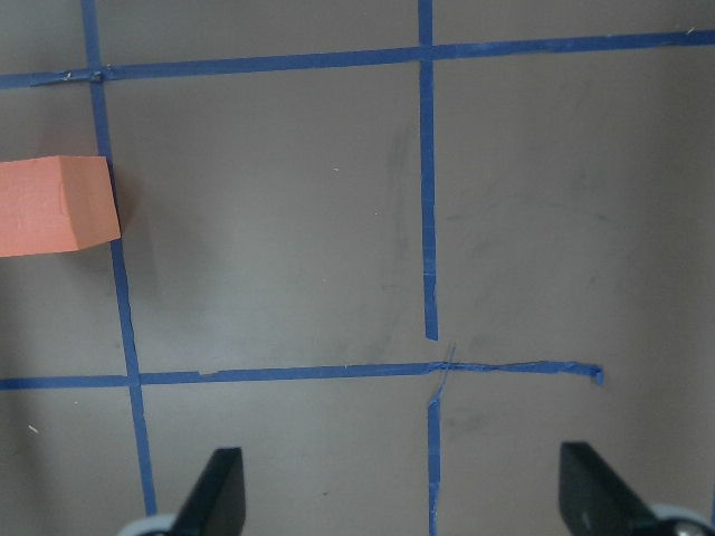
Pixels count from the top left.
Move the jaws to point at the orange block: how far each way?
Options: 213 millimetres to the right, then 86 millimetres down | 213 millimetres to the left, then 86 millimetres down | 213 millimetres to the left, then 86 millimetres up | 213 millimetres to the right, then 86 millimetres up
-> 213 millimetres to the left, then 86 millimetres up
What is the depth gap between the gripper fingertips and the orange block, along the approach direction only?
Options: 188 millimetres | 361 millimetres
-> 188 millimetres
